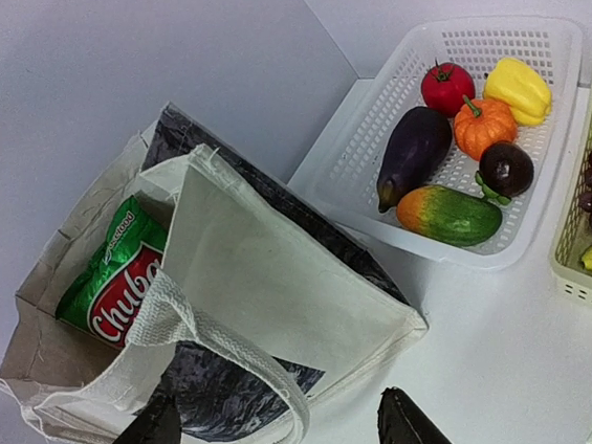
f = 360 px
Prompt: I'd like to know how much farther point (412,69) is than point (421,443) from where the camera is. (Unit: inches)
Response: 16.3

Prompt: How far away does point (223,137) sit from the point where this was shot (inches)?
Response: 21.9

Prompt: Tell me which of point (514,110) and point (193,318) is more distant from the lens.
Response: point (514,110)

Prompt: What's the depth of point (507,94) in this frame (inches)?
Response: 14.5

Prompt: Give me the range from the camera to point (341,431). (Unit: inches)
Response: 13.6

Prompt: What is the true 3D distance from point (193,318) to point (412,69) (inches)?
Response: 18.5

